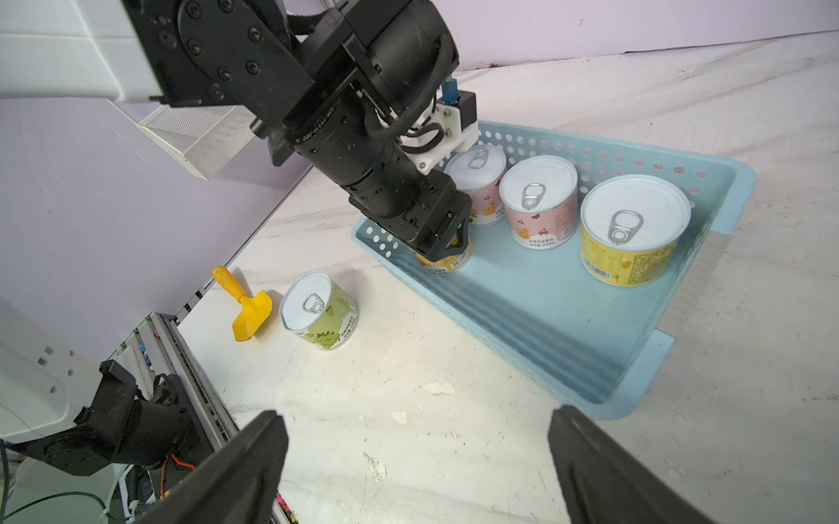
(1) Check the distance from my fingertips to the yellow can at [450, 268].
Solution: The fingertips are 26.1 cm from the yellow can at [450, 268].
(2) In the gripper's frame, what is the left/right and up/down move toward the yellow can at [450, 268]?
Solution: To center the yellow can at [450, 268] on the tool axis, the gripper moves 4.0 cm to the right and 8.1 cm down.
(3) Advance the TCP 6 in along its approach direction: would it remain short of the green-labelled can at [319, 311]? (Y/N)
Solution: Y
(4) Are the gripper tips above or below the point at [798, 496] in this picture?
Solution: The gripper tips appear above the point at [798, 496] in the picture.
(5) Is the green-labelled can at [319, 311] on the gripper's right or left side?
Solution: Easy: left.
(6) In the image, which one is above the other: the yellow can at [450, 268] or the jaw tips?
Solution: The yellow can at [450, 268] appears above the jaw tips in the image.
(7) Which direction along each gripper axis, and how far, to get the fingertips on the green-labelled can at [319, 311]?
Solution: Measured from the fingertips in the end effector's frame, the green-labelled can at [319, 311] lies 11.1 cm to the left, 11.7 cm down and 21.2 cm forward.
